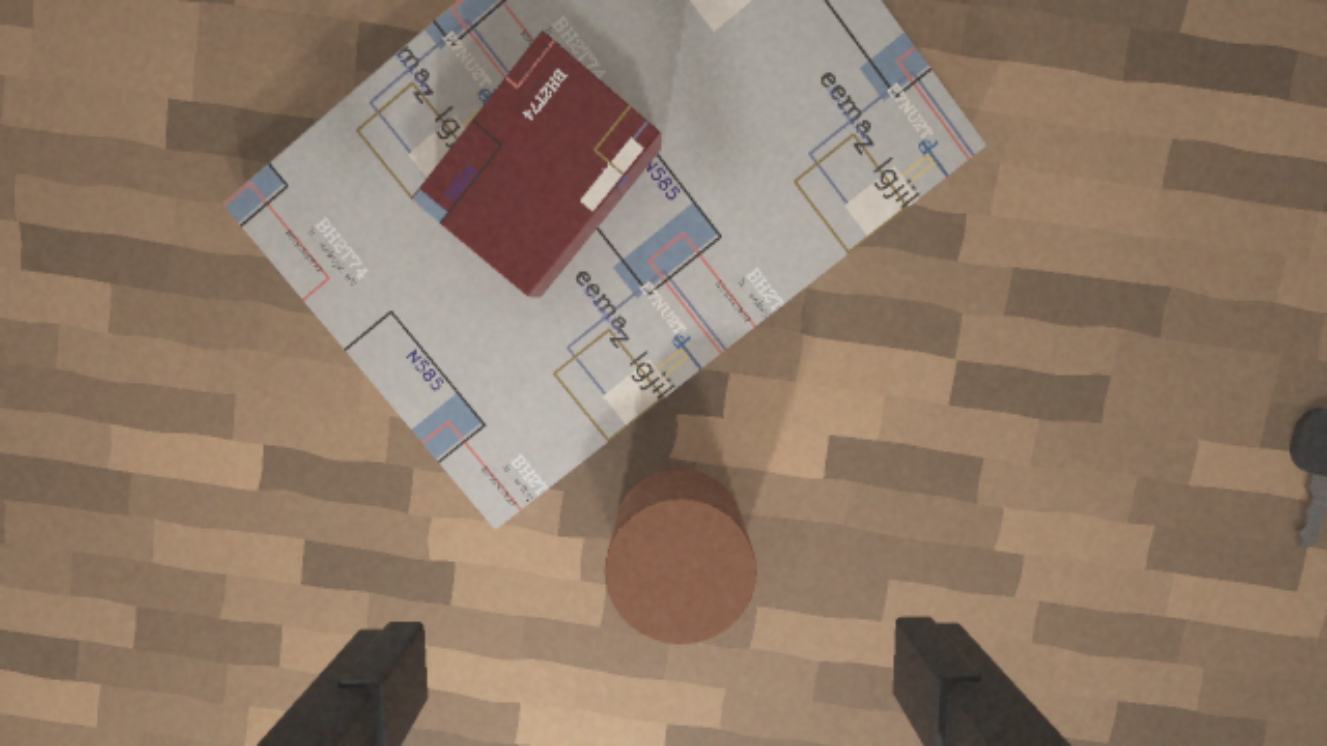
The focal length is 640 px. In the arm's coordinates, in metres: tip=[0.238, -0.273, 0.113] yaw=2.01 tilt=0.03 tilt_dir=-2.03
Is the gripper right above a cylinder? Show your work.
Cylinder: pixel (681, 558)
Where the gripper would land: (664, 535)
Offset right in the image: about 0.005 m
Offset up in the image: about -0.008 m
Image right, in the arm's axes = (cos(yaw), sin(yaw)) = (cos(2.01), sin(2.01)) = (-0.425, 0.905)
Image up, in the arm's axes = (-sin(yaw), cos(yaw)) = (-0.905, -0.425)
Move = offset right * image right + offset up * image up = 0.005 * (-0.425, 0.905) + (-0.008) * (-0.905, -0.425) = (0.005, 0.008) m
Target = tip + move = (0.238, -0.273) + (0.005, 0.008) = (0.243, -0.265) m
Length of the move = sqrt(0.005^2 + 0.008^2) = 0.009 m
Lined up (within 0.02 m)? 0.009 < 0.02, so yes
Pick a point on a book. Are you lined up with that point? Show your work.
Book: pixel (662, 268)
Where the gripper would land: (664, 535)
Offset right in the image: about 0.000 m
Offset up in the image: about 0.096 m
Image right, in the arm's axes = (cos(yaw), sin(yaw)) = (cos(2.01), sin(2.01)) = (-0.425, 0.905)
Image up, in the arm's axes = (-sin(yaw), cos(yaw)) = (-0.905, -0.425)
Move = offset right * image right + offset up * image up = 0.000 * (-0.425, 0.905) + 0.096 * (-0.905, -0.425) = (-0.087, -0.041) m
Target = tip + move = (0.238, -0.273) + (-0.087, -0.041) = (0.151, -0.314) m
Length of the move = sqrt((-0.087)^2 + (-0.041)^2) = 0.096 m
Lined up (within 0.02 m)? 0.096 >= 0.02, so no
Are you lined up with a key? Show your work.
Key: pixel (1315, 465)
Where the gripper would land: (664, 535)
Offset right in the image: about 0.265 m
Offset up in the image: about 0.015 m
Image right, in the arm's axes = (cos(yaw), sin(yaw)) = (cos(2.01), sin(2.01)) = (-0.425, 0.905)
Image up, in the arm's axes = (-sin(yaw), cos(yaw)) = (-0.905, -0.425)
Move = offset right * image right + offset up * image up = 0.265 * (-0.425, 0.905) + 0.015 * (-0.905, -0.425) = (-0.126, 0.233) m
Target = tip + move = (0.238, -0.273) + (-0.126, 0.233) = (0.112, -0.040) m
Length of the move = sqrt((-0.126)^2 + 0.233^2) = 0.265 m
Lined up (within 0.02 m)? 0.265 >= 0.02, so no
